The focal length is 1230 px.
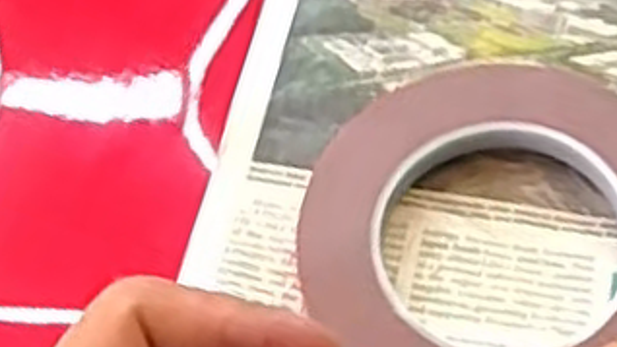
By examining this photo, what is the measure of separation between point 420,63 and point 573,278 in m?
0.094

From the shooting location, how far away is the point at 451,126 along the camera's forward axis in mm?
397

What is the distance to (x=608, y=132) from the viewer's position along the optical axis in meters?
0.388

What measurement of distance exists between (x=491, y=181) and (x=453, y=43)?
0.180 feet

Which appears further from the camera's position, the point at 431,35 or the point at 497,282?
the point at 431,35

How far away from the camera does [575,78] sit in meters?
0.407

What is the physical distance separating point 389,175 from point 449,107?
0.034 metres

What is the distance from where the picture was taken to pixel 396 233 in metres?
0.392

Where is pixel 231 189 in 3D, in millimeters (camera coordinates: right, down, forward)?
(-25, 5, 405)

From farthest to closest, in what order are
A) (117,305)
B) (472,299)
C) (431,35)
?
1. (431,35)
2. (472,299)
3. (117,305)

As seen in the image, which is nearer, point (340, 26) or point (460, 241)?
point (460, 241)

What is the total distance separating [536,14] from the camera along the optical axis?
16.81 inches

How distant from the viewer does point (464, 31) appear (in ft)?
1.399

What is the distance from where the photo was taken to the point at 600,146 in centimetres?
38.5

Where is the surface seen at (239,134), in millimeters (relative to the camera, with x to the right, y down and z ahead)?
(-23, -13, 415)

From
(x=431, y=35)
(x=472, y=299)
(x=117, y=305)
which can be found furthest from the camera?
(x=431, y=35)

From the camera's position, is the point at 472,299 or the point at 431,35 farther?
the point at 431,35

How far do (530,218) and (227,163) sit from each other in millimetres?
101

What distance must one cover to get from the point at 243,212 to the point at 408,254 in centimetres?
5.6

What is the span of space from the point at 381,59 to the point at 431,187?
2.07 inches

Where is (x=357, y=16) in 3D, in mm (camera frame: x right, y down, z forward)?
(17, -55, 432)

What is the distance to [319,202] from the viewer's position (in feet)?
1.267

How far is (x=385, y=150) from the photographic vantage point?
0.393 m
